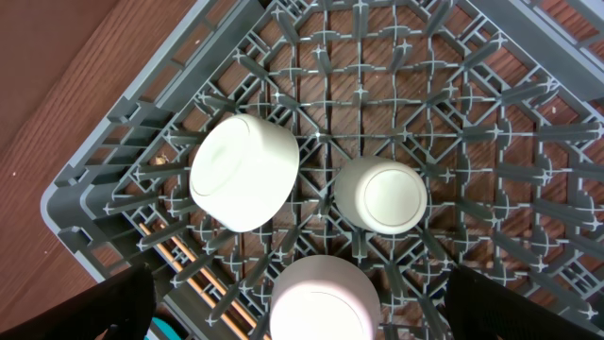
left/right distance from the fingertips to the white cup @ 243,170

left: 1.9 inches

What lateral offset separates the grey dish rack @ 116,194 from the gripper's fingertips?

left: 9.6 inches

How much approach distance remains between the fingertips and the grey dish rack @ 116,194?

about 11.0 inches

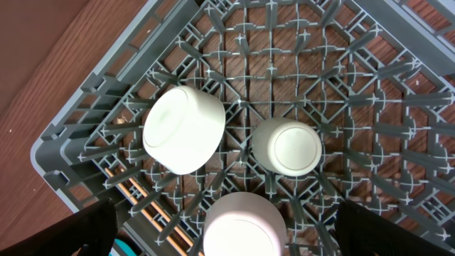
left/right distance from the fingertips to the grey dish rack @ 94,163

left: 9.2 inches

What lateral offset separates the white cup @ 183,127 from the gripper's fingertips?

left: 1.9 inches

How much approach distance remains between the fingertips and the grey dish rack @ 94,163?

about 10.6 inches

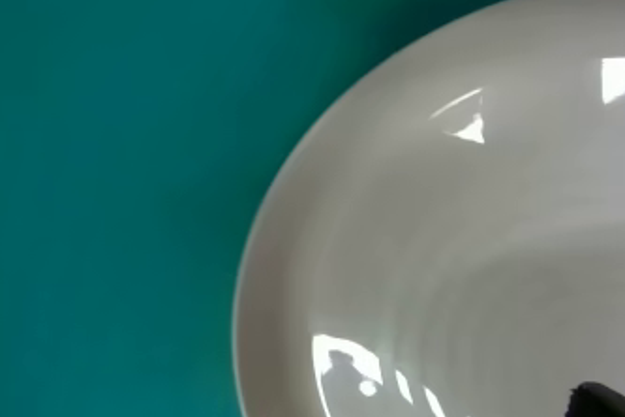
left/right distance from the fingertips to the plate @ 571,203

right: 2.9 inches

How much approach distance remains between the fingertips and the plate @ 571,203?

about 2.5 inches

